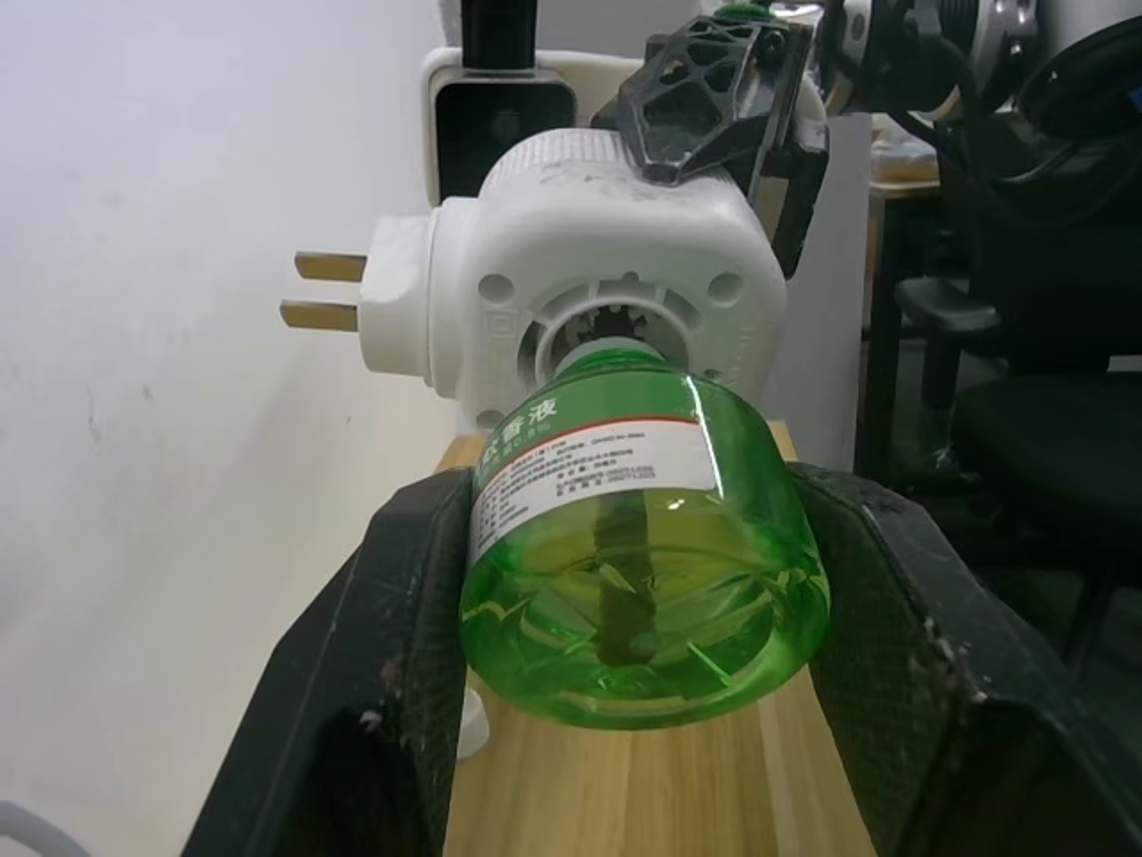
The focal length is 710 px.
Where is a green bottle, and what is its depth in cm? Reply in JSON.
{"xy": [648, 588], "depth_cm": 7.4}
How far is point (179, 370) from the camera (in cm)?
28.7
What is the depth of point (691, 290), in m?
0.109
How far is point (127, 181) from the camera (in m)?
0.263
